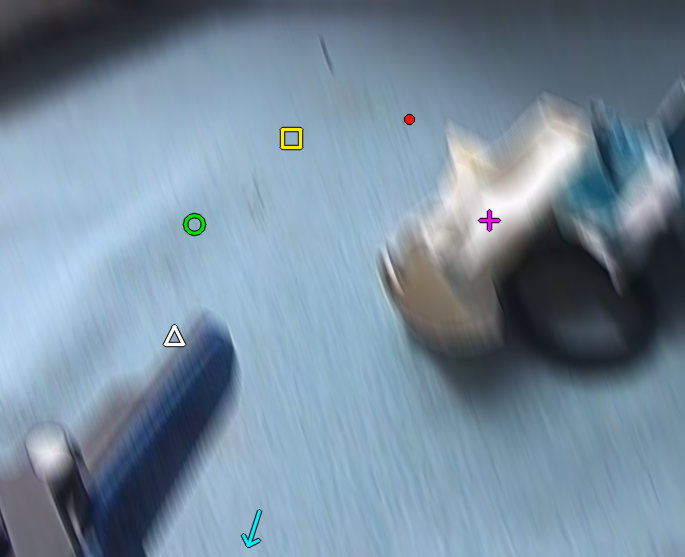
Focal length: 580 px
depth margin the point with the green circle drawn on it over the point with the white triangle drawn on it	3.2 cm
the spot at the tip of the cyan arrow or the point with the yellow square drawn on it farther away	The point with the yellow square drawn on it
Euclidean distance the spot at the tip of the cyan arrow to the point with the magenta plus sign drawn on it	12.3 cm
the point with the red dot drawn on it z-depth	26.6 cm
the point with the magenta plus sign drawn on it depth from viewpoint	17.5 cm
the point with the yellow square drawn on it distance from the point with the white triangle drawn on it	11.1 cm
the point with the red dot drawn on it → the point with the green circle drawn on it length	11.1 cm
